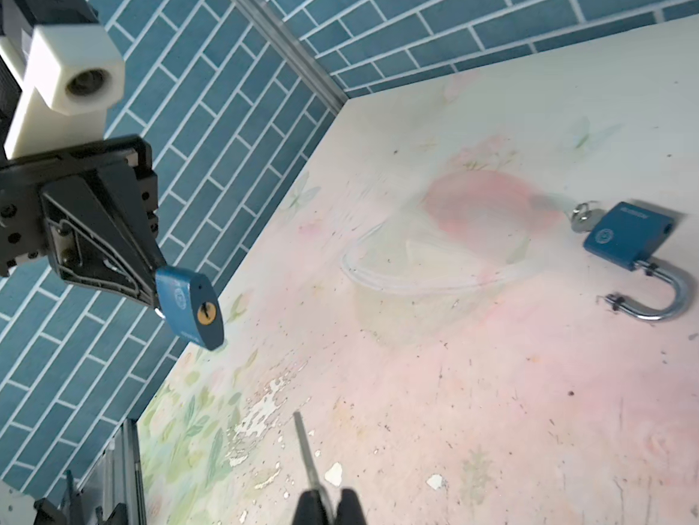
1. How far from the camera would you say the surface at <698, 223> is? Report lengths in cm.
~26.6 centimetres
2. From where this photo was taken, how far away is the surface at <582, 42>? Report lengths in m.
~0.429 metres
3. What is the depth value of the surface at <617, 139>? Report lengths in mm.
~339 millimetres
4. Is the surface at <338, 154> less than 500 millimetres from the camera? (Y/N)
N
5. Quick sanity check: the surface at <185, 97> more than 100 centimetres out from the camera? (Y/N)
N
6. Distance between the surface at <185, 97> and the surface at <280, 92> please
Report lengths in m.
~0.182 metres
